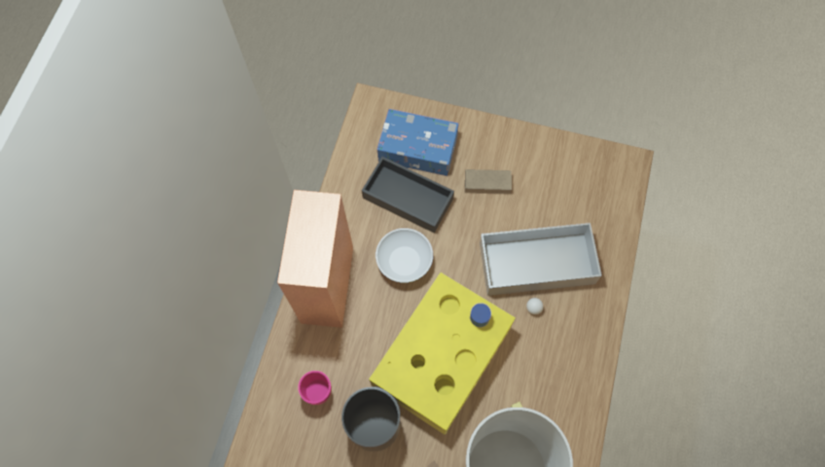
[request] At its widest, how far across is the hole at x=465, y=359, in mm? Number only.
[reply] 32
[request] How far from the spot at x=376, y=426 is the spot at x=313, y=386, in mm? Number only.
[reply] 115
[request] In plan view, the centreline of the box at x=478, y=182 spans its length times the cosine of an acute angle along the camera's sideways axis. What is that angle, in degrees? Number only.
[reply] 2
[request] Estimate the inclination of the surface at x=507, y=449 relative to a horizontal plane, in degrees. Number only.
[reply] 0
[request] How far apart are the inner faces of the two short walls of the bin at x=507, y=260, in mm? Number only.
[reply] 176
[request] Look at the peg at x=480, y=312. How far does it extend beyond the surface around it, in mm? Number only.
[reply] 27
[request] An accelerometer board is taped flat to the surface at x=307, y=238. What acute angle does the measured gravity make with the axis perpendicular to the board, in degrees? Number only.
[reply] 0
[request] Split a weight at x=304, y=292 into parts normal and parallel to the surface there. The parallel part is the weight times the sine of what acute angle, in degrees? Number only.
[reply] 90
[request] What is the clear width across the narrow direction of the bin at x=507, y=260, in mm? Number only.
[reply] 87
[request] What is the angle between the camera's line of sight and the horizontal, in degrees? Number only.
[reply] 68
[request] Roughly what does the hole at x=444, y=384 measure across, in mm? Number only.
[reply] 32
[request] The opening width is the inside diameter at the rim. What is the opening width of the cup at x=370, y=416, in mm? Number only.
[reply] 79
